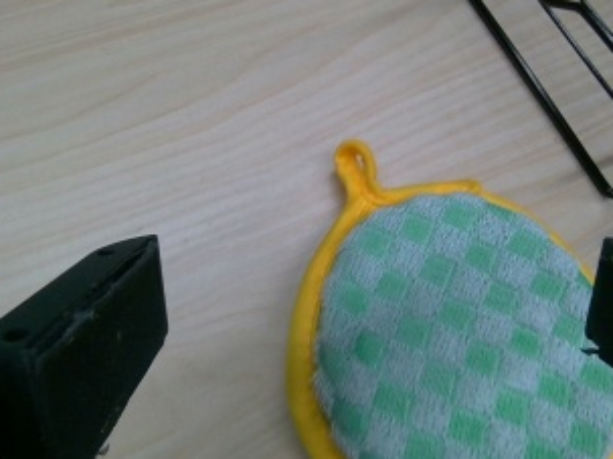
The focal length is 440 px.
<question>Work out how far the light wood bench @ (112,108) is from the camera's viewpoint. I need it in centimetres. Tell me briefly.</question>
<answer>Roughly 19.8cm from the viewpoint.</answer>
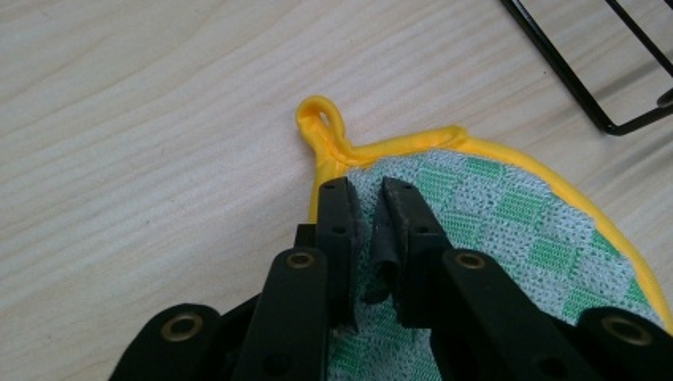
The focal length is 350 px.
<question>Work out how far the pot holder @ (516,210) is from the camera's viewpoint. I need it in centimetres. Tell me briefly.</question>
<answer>Roughly 9.7cm from the viewpoint.</answer>
